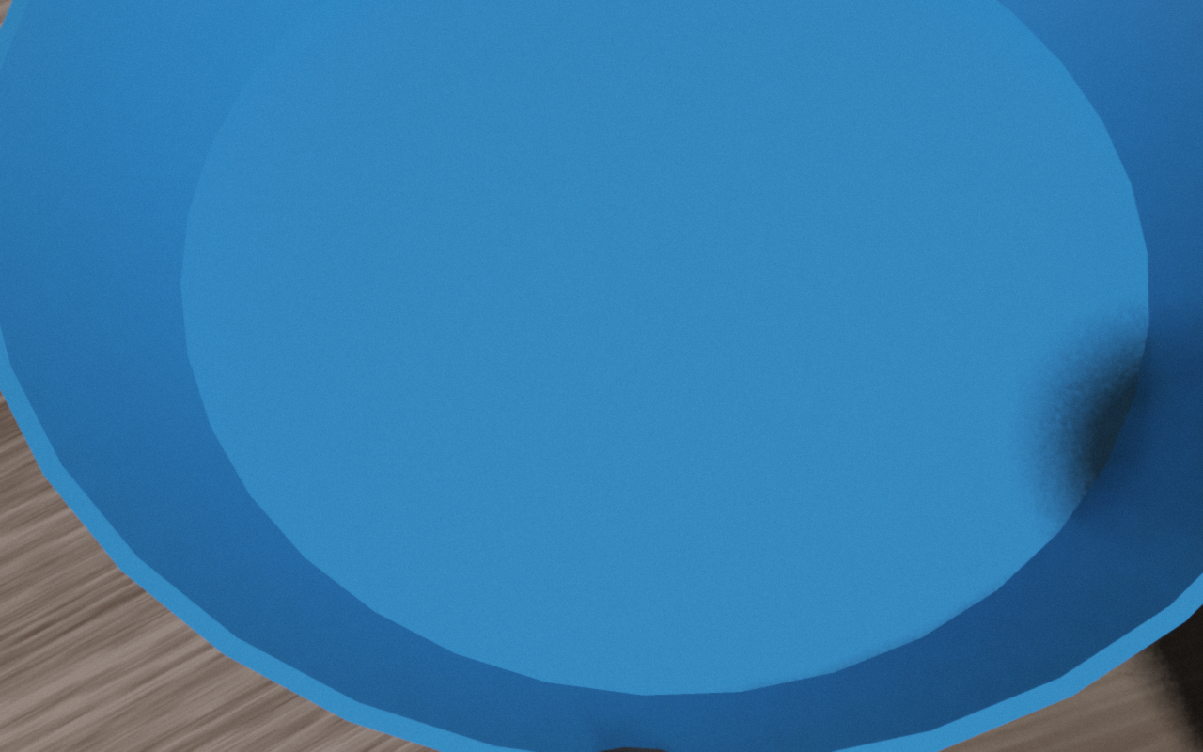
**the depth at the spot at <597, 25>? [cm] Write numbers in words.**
thirty-five centimetres

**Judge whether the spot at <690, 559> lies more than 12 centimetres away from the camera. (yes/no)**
yes

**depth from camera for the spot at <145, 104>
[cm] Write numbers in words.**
thirty-two centimetres

